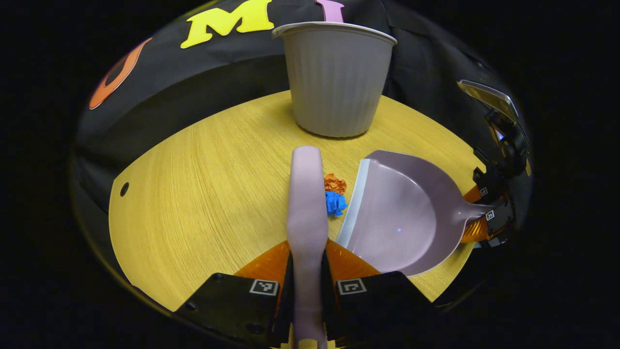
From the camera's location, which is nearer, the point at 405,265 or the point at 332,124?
the point at 405,265

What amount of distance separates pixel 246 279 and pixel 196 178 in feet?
0.715

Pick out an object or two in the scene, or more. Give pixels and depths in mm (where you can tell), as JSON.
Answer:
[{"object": "dustpan", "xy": [401, 213], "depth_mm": 176}, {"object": "garbage bin", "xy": [336, 80], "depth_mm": 163}, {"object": "small broom", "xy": [307, 204]}]

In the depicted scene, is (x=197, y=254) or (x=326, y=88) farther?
(x=326, y=88)

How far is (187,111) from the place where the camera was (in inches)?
12.29

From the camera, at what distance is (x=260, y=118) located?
318 millimetres

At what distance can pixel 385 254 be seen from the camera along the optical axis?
0.145m

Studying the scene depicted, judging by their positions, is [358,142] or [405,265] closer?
[405,265]

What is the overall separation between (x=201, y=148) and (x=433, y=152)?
0.486m

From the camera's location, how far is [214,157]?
0.239 metres

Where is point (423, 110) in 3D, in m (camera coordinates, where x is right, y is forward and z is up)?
(0.614, 0.584, 0.404)

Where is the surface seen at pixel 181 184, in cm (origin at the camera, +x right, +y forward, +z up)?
(-21.9, 20.1, -1.4)

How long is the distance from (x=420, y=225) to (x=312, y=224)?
16.0 centimetres

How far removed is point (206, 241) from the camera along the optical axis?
0.487 feet

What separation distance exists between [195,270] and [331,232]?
7.27 inches

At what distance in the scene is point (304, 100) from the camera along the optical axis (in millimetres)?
217

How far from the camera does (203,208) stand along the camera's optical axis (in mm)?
177

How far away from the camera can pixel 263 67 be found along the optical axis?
0.357 metres
